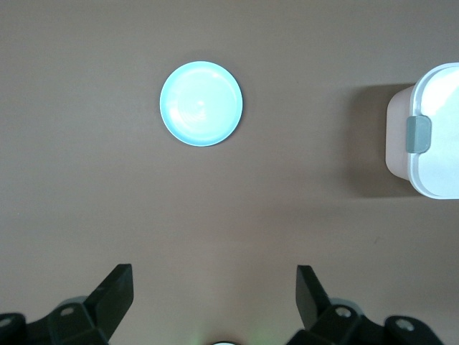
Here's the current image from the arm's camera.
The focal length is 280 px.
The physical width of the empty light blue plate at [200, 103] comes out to 7.3 in.
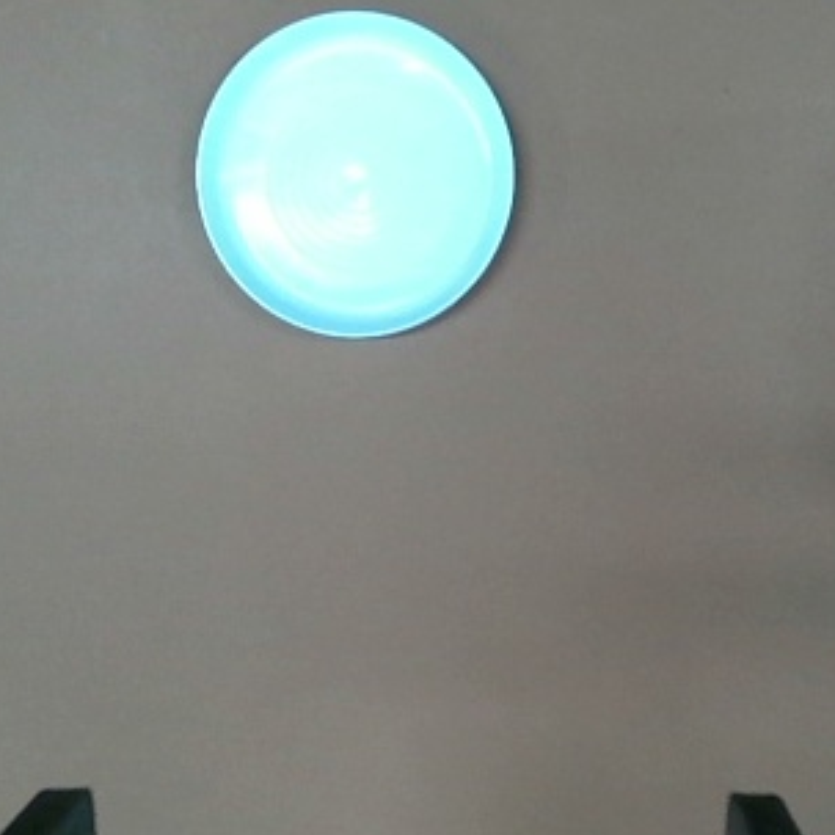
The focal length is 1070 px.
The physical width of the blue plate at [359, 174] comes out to 7.3 in.
